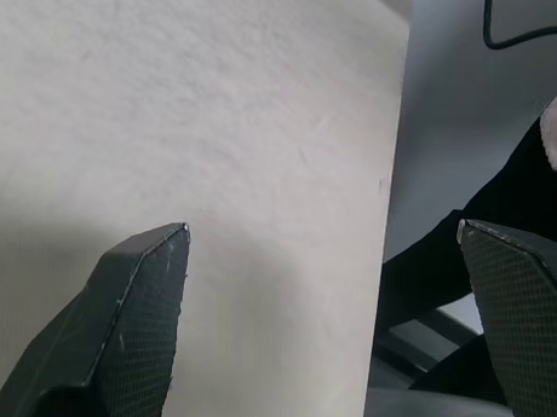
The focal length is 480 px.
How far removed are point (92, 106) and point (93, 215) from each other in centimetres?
4.4

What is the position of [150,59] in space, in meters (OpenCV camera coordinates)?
(-0.052, -0.061, 0.194)

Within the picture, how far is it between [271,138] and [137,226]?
0.270 ft

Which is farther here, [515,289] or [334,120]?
[334,120]

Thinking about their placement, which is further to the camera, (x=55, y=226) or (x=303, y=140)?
(x=303, y=140)

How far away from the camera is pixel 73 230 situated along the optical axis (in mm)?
129

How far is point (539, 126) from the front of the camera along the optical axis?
1.985ft

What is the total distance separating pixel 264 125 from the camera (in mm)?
207

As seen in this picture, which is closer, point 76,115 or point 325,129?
point 76,115

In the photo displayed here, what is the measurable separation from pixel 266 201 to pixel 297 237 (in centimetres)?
1.8

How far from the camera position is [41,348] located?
64 mm

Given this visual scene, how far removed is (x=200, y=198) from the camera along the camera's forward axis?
16.2 centimetres

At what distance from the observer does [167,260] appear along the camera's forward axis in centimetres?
9.1

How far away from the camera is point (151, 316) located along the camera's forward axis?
0.080 m

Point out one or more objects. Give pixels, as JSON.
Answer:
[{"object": "dark sleeve", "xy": [497, 204]}]

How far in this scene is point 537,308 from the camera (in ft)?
0.245

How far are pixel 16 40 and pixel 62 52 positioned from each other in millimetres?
15

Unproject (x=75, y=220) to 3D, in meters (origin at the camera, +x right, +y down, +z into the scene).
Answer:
(-0.055, 0.003, 0.131)
